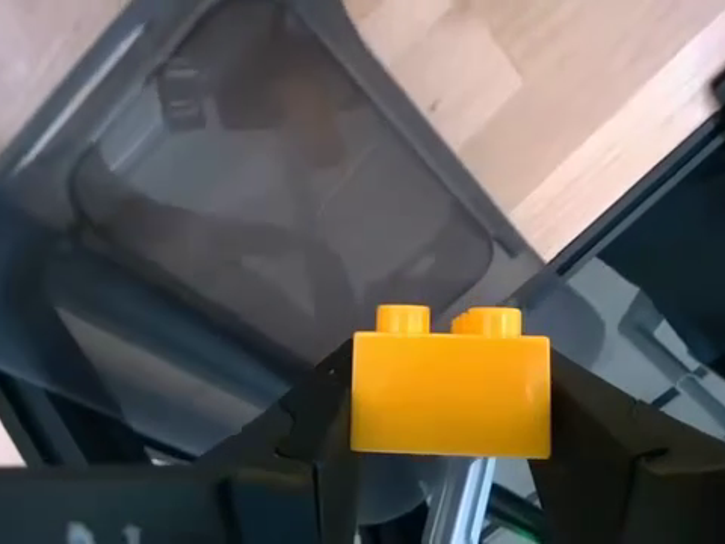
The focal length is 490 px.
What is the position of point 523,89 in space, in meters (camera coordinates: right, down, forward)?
(0.079, -0.089, 0.234)

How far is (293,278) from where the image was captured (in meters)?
0.263

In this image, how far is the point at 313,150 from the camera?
0.229 metres

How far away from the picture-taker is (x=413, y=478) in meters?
0.220

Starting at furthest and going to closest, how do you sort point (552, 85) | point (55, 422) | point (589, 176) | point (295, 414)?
point (589, 176) > point (552, 85) > point (55, 422) > point (295, 414)

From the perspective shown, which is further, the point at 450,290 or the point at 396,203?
the point at 450,290

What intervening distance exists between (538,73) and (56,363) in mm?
236

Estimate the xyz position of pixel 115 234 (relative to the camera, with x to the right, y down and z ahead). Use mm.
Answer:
(-113, -17, 229)

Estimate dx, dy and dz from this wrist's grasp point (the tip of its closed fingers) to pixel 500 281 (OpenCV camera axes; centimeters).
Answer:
(6.8, -1.4, 18.6)

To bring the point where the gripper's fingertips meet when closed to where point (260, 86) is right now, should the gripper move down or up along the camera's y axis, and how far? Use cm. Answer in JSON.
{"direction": "up", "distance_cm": 9.8}

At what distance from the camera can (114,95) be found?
0.655 feet

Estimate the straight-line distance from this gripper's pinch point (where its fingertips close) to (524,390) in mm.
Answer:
31

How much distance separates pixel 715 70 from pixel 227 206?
0.264 metres

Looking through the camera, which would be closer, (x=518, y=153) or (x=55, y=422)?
(x=55, y=422)

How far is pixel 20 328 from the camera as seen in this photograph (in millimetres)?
169

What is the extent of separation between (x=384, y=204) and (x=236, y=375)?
0.394 feet

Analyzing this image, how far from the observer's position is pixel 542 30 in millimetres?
221

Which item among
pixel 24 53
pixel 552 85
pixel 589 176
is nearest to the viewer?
pixel 24 53

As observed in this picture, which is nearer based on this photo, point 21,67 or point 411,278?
point 21,67

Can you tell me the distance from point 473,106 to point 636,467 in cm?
20.8

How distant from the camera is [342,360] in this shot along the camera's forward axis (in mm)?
90

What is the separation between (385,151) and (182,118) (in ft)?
0.300

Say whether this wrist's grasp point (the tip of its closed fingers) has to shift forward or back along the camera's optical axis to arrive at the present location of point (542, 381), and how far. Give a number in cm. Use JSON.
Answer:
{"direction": "back", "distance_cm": 3.0}

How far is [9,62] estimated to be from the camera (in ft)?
0.643

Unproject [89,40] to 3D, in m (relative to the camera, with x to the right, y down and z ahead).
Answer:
(-0.105, -0.090, 0.195)

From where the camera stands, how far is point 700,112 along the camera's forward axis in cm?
26.1

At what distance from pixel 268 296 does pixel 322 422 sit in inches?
8.00
